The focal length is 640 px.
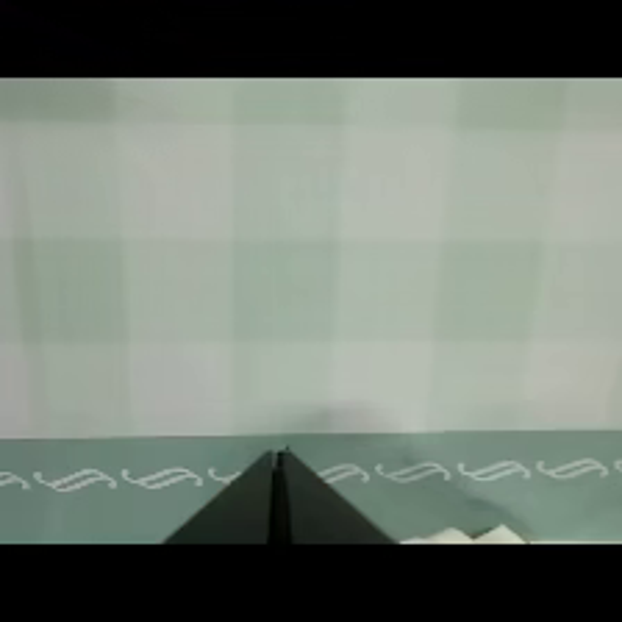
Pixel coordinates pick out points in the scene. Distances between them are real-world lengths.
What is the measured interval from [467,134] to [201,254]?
11.2 cm

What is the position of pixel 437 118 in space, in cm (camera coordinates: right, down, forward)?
(6.3, -8.6, 24.1)

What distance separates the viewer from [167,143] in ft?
0.77

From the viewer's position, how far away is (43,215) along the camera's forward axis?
0.784 feet

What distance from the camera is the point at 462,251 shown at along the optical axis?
257 millimetres

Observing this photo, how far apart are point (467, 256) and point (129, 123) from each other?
141mm

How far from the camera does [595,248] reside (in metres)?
0.26

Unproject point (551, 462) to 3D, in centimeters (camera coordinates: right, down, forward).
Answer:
(12.7, 5.3, 28.9)

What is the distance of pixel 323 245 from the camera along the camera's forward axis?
0.826 ft

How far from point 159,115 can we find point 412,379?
0.481ft

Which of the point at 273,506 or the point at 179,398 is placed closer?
the point at 273,506

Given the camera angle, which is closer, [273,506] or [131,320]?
[273,506]

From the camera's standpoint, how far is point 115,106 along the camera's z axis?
230 millimetres

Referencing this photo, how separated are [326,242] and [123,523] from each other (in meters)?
0.15

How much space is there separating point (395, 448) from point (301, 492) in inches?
5.15

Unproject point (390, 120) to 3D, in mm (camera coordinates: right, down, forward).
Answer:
(45, -85, 240)

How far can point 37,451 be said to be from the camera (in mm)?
269

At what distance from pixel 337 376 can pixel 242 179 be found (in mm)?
90

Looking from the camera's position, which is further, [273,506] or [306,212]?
[306,212]

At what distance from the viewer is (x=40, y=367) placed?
25.7cm

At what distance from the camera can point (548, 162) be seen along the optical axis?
0.25 metres
